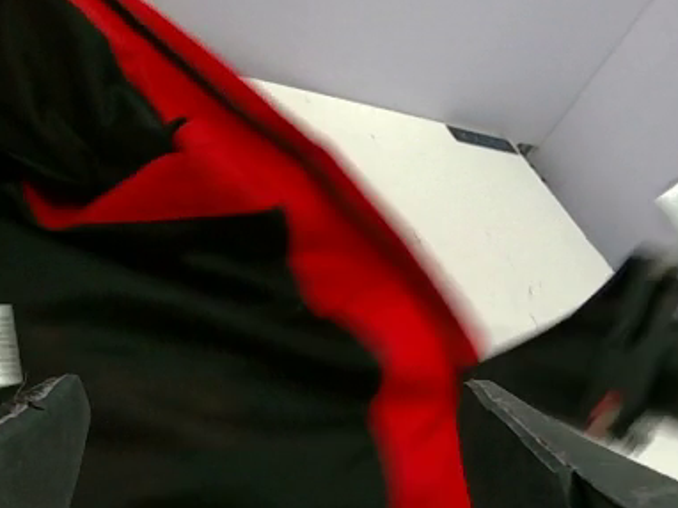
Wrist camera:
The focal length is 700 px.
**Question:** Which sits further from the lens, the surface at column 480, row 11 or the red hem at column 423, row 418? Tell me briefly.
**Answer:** The surface at column 480, row 11, by depth.

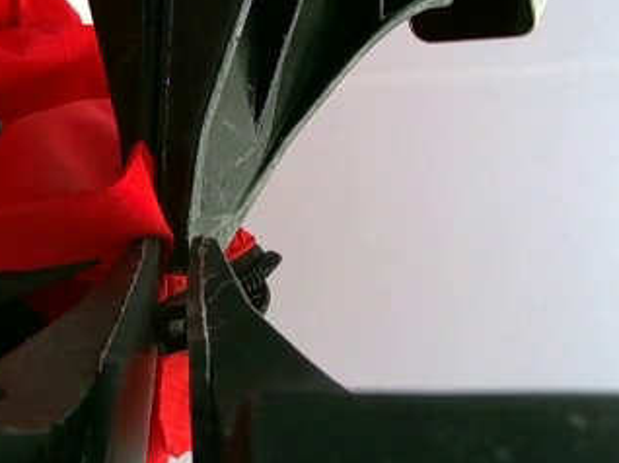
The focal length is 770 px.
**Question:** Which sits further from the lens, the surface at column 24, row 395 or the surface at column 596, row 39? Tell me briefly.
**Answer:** The surface at column 596, row 39, by depth.

